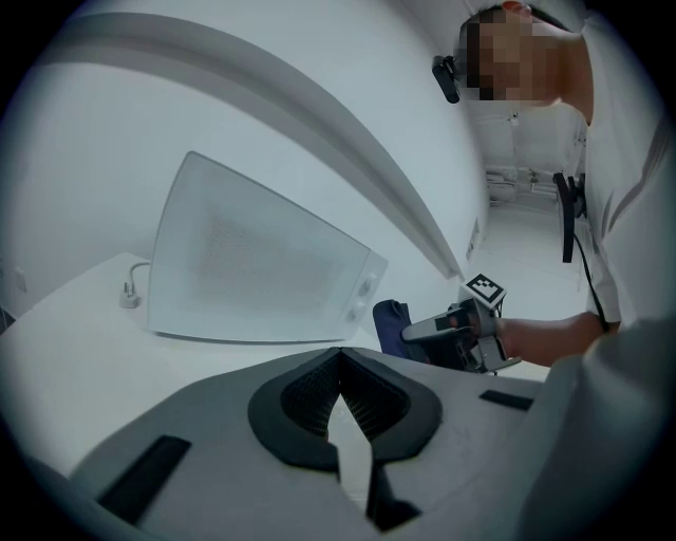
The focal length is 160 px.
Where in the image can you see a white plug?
(129, 300)

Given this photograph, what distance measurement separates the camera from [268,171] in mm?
515

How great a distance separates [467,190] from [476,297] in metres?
1.765

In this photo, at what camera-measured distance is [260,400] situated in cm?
4.7

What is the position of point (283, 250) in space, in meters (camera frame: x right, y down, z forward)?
(-0.085, -0.031, 0.236)

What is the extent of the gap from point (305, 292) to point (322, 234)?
10.9cm

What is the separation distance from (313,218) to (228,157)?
494 millimetres

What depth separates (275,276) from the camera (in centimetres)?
24.1

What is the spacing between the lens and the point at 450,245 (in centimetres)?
128.0

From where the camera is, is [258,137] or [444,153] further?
[444,153]

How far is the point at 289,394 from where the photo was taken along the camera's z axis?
2.27 inches

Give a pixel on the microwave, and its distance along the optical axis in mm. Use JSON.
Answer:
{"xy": [252, 274], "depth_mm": 218}

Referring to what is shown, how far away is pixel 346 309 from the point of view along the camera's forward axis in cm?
37.3

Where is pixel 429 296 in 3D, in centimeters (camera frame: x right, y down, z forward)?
(104.6, 29.6, 168.6)

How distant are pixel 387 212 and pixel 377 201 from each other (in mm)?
111

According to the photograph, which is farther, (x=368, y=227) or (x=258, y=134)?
(x=368, y=227)

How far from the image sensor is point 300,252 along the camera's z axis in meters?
0.255

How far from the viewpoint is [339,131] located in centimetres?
57.3

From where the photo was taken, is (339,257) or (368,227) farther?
(368,227)
